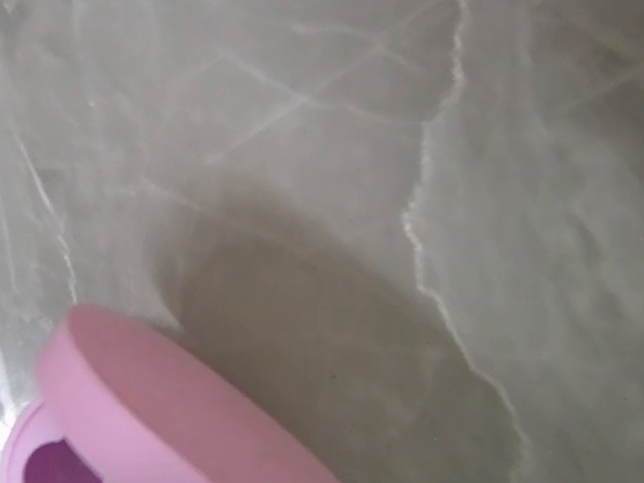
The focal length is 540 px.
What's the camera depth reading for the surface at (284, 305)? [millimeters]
111 millimetres

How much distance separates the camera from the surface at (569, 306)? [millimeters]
119 millimetres

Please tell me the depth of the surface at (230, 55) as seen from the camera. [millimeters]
110 millimetres

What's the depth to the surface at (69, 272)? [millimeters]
105 millimetres

